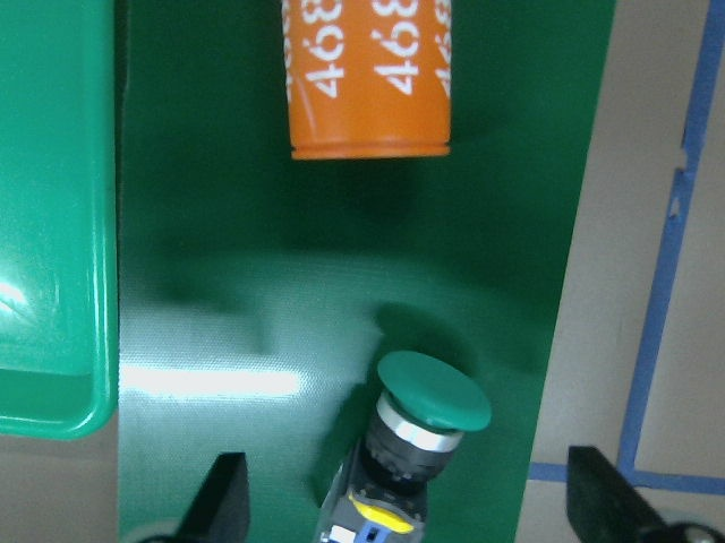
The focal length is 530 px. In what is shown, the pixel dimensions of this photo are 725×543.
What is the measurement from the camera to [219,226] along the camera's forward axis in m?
0.17

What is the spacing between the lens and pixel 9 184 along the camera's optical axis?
0.778ft

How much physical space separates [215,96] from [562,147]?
0.362 ft

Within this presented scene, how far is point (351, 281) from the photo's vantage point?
0.18 m

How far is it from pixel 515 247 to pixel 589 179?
9.3 centimetres

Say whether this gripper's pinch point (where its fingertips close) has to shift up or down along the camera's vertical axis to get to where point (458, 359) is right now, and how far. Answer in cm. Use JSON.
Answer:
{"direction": "up", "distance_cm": 2.8}

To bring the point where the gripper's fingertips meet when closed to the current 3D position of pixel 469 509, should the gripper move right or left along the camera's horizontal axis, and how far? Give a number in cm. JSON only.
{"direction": "right", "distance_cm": 2.6}

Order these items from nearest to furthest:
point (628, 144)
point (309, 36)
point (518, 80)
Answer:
point (309, 36) < point (518, 80) < point (628, 144)

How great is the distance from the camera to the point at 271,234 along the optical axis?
175 millimetres

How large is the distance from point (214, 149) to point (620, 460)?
9.70 inches

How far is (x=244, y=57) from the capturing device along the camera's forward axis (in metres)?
0.16

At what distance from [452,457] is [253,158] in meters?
0.12

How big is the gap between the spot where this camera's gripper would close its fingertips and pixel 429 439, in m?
0.01

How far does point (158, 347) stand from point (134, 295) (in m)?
0.02

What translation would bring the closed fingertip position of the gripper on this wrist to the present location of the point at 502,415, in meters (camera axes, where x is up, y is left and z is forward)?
(0.007, -0.036, 0.024)

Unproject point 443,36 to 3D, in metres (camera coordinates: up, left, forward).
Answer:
(0.061, -0.020, 0.137)

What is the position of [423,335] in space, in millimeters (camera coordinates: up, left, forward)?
(-22, -20, 179)

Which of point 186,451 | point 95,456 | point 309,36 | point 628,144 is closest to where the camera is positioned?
point 309,36

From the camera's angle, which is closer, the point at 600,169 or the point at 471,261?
the point at 471,261

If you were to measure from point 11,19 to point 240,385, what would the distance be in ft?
0.60

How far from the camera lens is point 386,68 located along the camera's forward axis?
131 mm

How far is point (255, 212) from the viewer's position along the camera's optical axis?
0.17 metres

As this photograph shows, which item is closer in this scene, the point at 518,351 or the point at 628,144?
the point at 518,351

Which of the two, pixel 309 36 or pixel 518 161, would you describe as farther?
pixel 518 161

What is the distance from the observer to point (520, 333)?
0.584ft

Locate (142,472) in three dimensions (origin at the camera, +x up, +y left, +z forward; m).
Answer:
(-0.074, 0.082, 0.193)

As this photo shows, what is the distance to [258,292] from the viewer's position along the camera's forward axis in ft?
0.59
